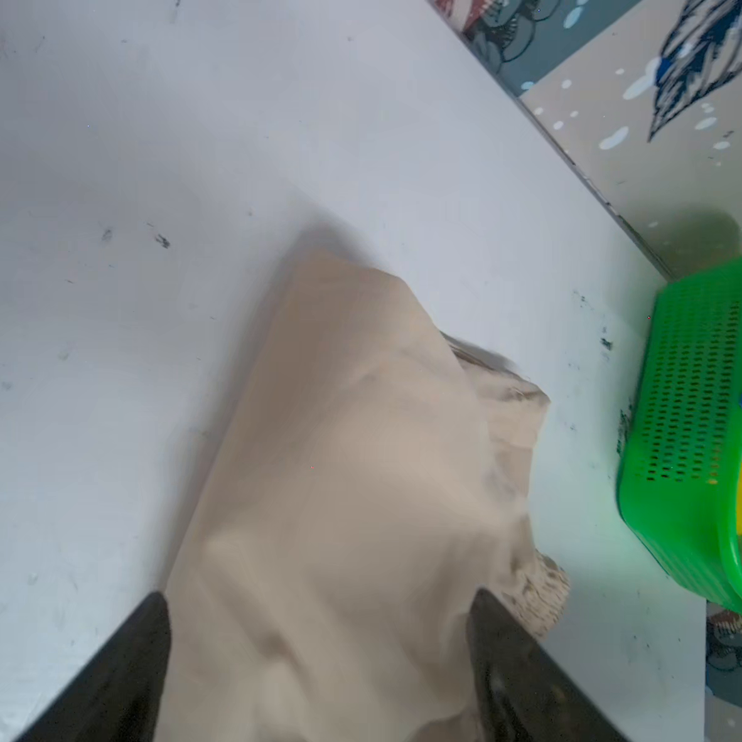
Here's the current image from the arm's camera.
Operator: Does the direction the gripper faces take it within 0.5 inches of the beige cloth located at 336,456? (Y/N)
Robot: N
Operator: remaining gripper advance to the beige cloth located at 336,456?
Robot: 3.4 inches
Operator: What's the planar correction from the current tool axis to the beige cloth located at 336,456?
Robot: 0.4 inches right and 1.0 inches down
